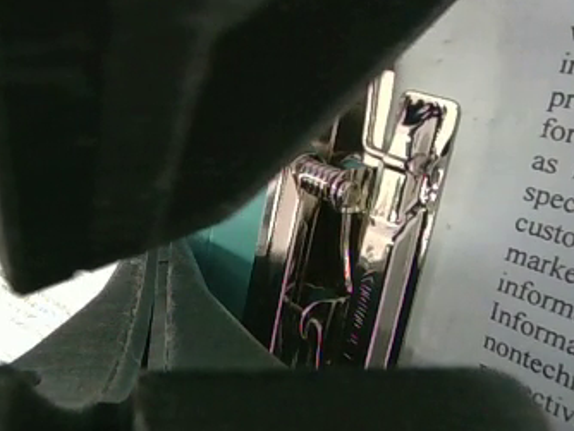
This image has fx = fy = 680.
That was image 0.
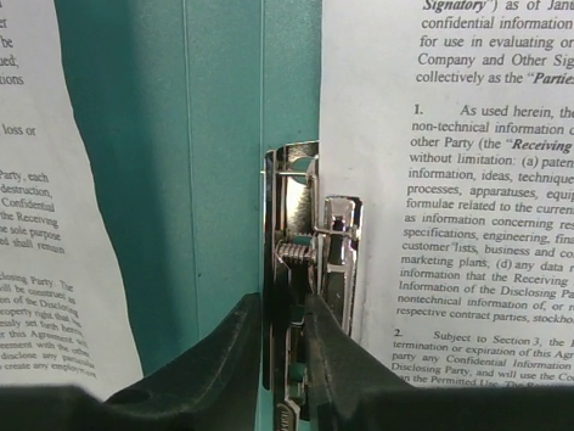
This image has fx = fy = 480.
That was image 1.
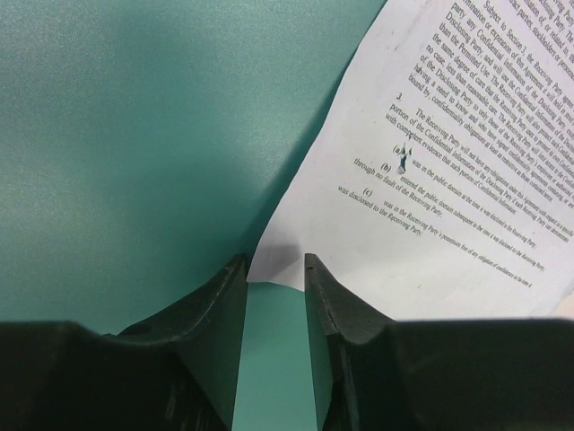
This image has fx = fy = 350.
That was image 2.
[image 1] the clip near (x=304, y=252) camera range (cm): 14.2
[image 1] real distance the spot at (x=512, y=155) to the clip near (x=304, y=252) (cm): 6.4
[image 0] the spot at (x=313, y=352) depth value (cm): 12.4
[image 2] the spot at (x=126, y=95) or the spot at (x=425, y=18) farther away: spot at (x=425, y=18)
